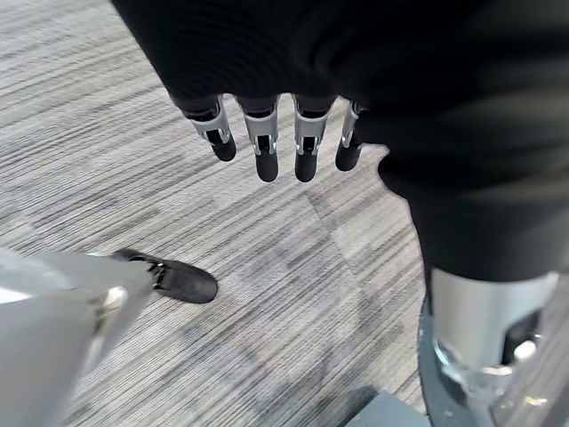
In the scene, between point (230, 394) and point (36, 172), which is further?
point (230, 394)

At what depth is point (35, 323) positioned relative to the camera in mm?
170

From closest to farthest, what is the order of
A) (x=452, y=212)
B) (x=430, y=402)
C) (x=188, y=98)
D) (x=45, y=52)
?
(x=452, y=212), (x=188, y=98), (x=430, y=402), (x=45, y=52)

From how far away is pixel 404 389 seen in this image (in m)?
0.641

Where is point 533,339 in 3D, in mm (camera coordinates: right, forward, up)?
(66, 76, -30)

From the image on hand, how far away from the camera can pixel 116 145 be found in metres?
0.478

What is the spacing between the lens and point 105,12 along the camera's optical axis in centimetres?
48.1

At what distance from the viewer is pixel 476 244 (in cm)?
6.3

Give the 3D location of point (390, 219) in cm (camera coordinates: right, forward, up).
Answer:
(23.8, 66.4, 2.4)

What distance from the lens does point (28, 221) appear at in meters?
0.434

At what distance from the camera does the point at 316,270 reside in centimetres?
59.1

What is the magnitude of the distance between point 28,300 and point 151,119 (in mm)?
410

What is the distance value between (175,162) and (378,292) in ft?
1.647

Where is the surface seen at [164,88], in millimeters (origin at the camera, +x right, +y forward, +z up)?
(-229, 509, 255)

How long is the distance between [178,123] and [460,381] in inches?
21.76

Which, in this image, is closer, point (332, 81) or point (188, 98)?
point (332, 81)

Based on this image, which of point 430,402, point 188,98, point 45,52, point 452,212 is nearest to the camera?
point 452,212

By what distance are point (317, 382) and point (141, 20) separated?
2.074 ft

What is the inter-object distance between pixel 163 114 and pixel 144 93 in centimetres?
4.4

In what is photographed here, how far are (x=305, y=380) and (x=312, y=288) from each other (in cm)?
18.2

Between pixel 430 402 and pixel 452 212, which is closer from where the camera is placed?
pixel 452 212

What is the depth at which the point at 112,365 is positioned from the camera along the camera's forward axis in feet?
1.513

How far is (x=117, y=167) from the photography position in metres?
0.477
